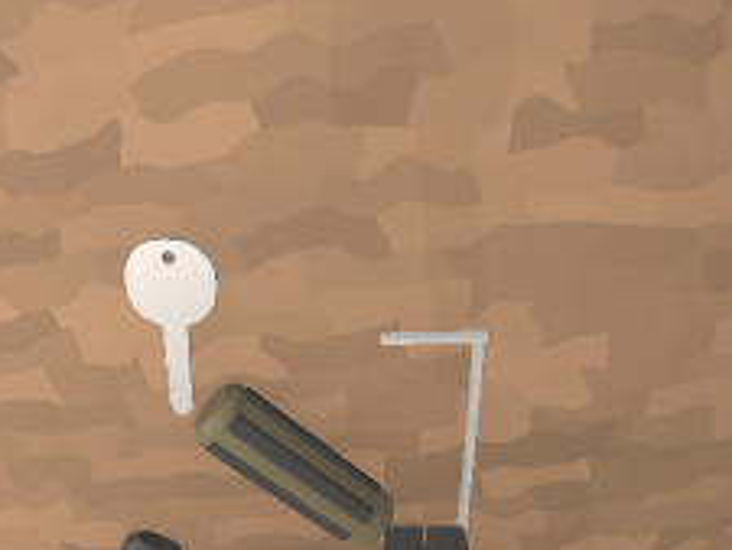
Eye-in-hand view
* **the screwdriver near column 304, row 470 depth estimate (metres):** 0.177
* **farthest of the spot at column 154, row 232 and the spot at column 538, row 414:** spot at column 538, row 414
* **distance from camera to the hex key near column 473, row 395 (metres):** 0.188
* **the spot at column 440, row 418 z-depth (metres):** 0.196
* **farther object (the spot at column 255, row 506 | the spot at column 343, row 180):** spot at column 255, row 506
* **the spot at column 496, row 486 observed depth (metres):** 0.208
